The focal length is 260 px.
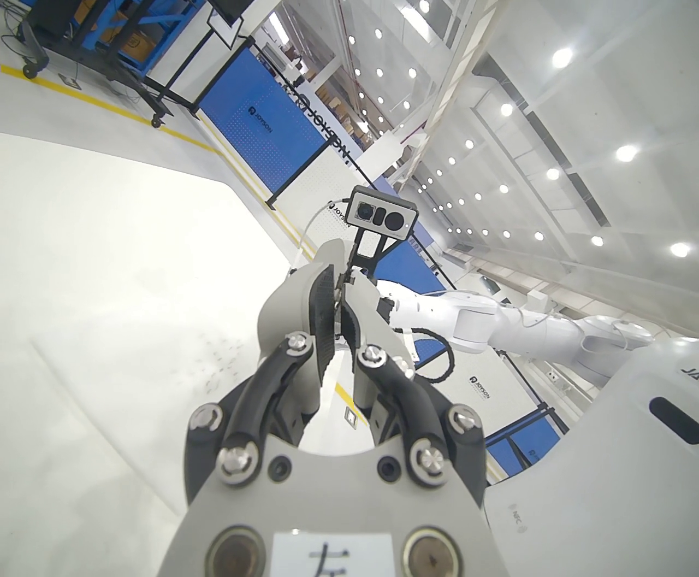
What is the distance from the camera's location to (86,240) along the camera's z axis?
0.973 ft

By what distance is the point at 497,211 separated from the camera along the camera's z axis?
8.645 m

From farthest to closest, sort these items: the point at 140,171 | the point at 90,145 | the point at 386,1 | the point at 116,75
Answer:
the point at 386,1 → the point at 116,75 → the point at 90,145 → the point at 140,171

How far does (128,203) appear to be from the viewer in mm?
385

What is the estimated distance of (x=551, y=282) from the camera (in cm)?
905.0

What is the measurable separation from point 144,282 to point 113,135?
2.006 m

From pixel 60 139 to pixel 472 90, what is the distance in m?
9.300

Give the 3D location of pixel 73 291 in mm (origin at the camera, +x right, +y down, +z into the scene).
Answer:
(-275, 3, 253)

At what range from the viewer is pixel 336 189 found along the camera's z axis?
3.176 m

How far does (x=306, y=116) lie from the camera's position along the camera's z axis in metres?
2.954

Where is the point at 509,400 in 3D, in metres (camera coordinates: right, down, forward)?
(2.349, 1.552, 3.528)

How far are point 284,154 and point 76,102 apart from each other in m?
1.974

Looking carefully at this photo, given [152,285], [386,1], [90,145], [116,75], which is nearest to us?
[152,285]

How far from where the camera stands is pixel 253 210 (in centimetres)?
276.8

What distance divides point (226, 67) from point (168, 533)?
4.012 m

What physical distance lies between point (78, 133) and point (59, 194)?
170.8 centimetres

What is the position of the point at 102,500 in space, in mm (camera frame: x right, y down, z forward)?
(-183, 164, 182)

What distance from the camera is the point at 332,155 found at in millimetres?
3063

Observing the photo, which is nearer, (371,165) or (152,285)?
(152,285)

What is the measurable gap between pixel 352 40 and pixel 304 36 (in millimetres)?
1470

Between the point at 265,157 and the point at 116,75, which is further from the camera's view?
the point at 265,157

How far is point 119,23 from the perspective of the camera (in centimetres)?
183.3

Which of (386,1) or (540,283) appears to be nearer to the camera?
(386,1)
